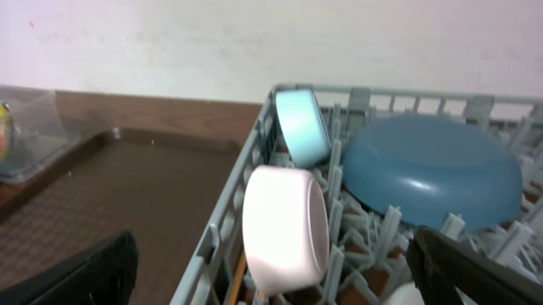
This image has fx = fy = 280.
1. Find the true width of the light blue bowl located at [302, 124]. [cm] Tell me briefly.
Maybe 5.3 centimeters.
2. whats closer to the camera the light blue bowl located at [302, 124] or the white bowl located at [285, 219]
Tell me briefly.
It's the white bowl.
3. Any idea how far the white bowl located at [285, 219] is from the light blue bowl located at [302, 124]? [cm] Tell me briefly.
It comes to 16.5 centimeters.
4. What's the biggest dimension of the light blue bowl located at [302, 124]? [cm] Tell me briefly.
10.1 centimeters, roughly.
